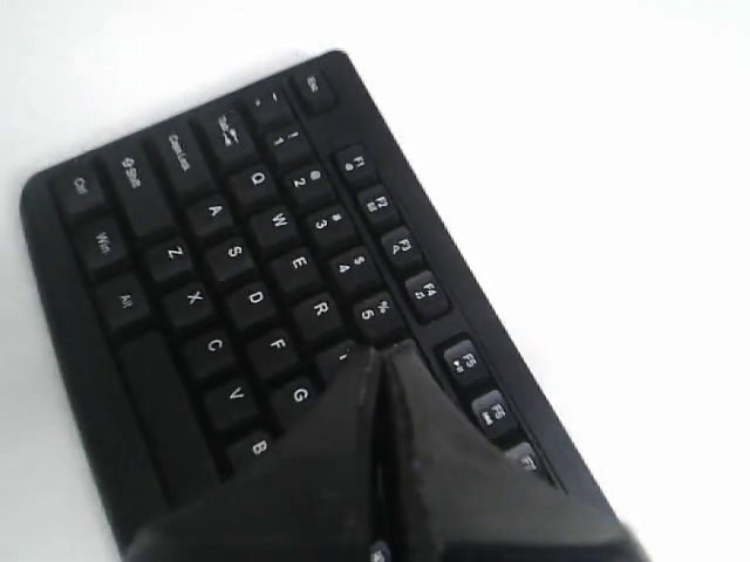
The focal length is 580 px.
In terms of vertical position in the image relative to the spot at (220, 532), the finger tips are further up.
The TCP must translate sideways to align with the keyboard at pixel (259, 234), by 0.042 m left.
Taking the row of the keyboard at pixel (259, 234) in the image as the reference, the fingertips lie below it.
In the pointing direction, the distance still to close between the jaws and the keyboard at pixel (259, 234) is 0.098 m.
